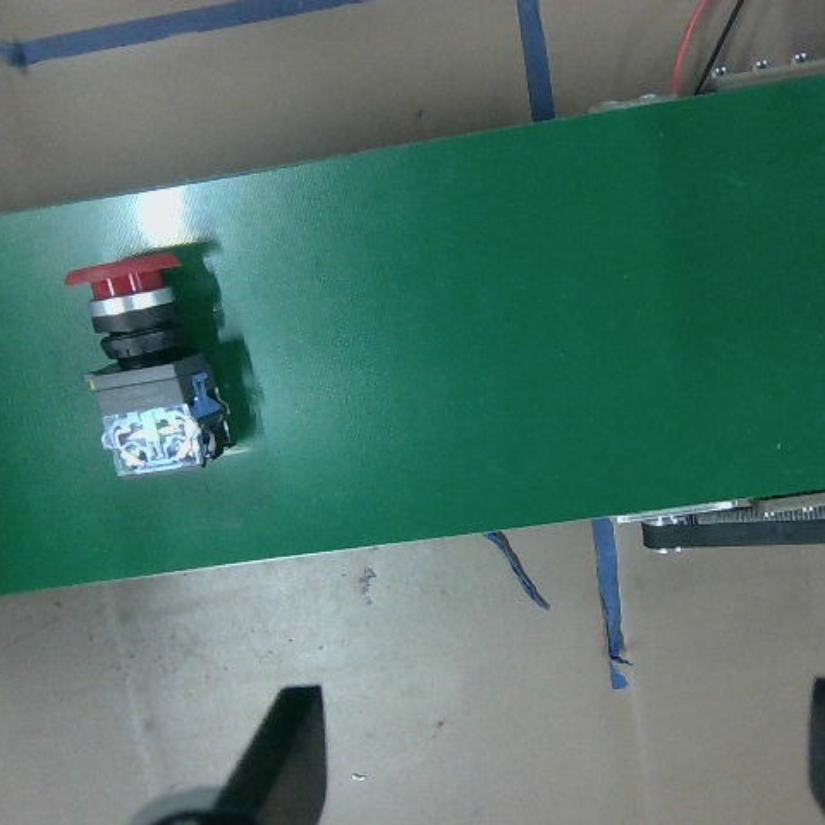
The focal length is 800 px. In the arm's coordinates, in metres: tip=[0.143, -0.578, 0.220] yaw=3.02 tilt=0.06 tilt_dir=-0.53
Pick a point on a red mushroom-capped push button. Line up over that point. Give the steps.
Red mushroom-capped push button: at (131, 275)
Where the gripper would land: (557, 524)
Error right in the image ≈ -0.154 m
Error up in the image ≈ 0.100 m
Image right, in the arm's axes = (cos(yaw), sin(yaw)) = (cos(3.02), sin(3.02)) = (-0.993, 0.121)
Image up, in the arm's axes = (-sin(yaw), cos(yaw)) = (-0.121, -0.993)
Move = error right * image right + error up * image up = -0.154 * (-0.993, 0.121) + 0.100 * (-0.121, -0.993) = (0.141, -0.118) m
Goal = tip + move = (0.143, -0.578) + (0.141, -0.118) = (0.284, -0.696) m
Length of the move = sqrt(0.141^2 + (-0.118)^2) = 0.184 m
Already lined up (within 0.02 m)? 0.184 >= 0.02, so no
